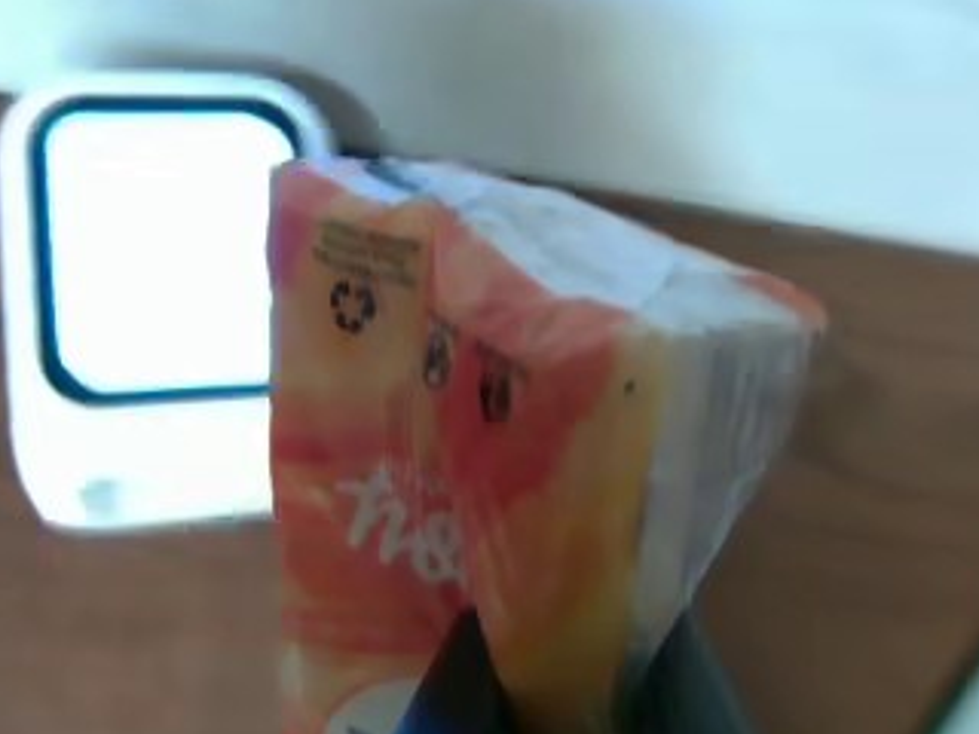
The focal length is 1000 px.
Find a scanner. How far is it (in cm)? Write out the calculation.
Location: (151, 279)
Edges: (165, 71), (165, 527)
Size in the image = 527 − 71 = 456 px
True size ≈ 13.6 cm
Depth = focal length × true size / size in the image = 1000 × 13.6 / 456 = 29.8 cm
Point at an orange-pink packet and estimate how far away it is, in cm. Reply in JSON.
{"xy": [518, 402], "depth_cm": 7.4}
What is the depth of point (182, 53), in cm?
33.0
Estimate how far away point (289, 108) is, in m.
0.290
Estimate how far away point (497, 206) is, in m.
0.098
